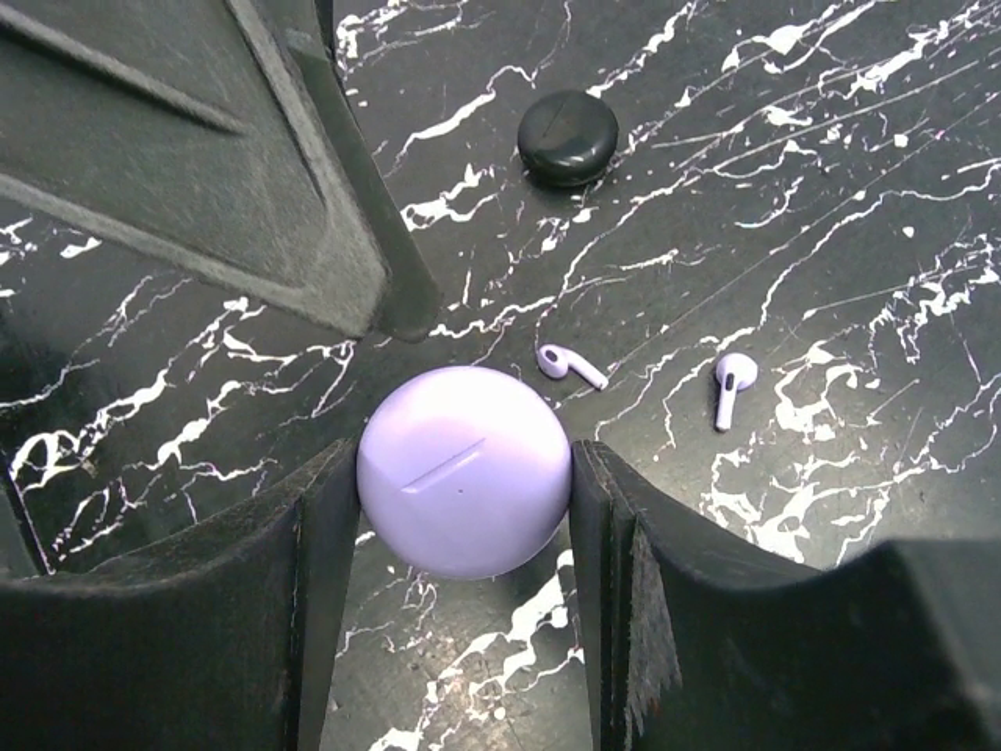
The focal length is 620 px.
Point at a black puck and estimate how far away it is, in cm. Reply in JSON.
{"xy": [566, 136], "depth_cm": 29.1}
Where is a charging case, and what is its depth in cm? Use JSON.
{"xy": [465, 493], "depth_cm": 13.1}
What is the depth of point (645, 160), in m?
0.305
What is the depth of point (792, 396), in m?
0.261
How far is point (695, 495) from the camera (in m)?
0.255
